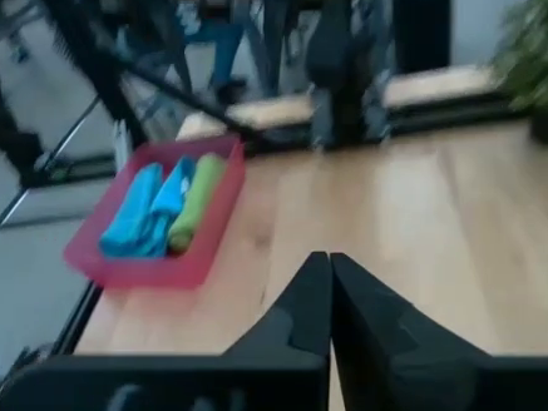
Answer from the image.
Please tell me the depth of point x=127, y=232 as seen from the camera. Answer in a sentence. That's 22.5in.
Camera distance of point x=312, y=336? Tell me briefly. Close to 2.5in.
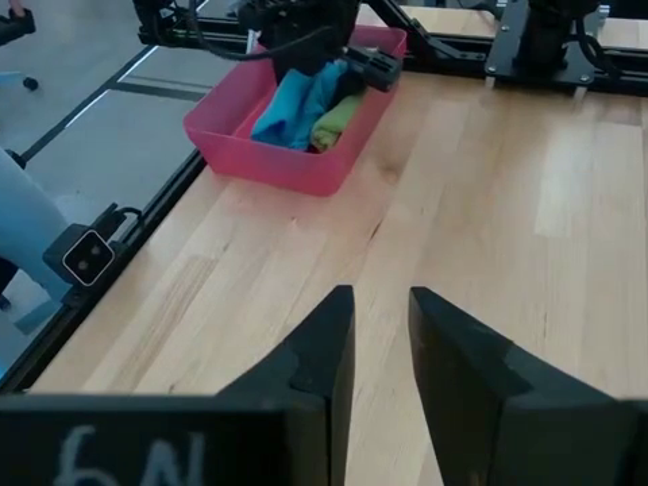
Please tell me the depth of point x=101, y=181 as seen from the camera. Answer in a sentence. That's 80.1in.
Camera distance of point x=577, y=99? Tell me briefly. Close to 21.1in.
